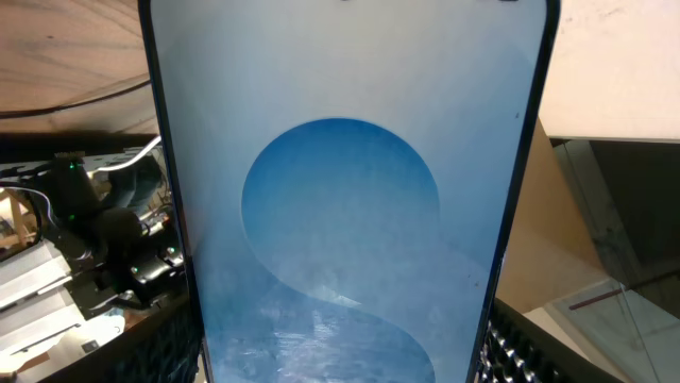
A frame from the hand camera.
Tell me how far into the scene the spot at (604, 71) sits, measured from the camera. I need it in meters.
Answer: Roughly 0.576m.
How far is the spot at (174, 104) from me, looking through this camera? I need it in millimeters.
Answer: Somewhere near 70mm.
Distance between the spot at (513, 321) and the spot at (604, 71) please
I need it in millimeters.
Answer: approx 683mm
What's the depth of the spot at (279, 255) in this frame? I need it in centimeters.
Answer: The depth is 8.1cm.
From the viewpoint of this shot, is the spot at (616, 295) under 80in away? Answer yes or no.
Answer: Yes
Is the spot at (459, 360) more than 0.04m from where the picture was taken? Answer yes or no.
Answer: Yes
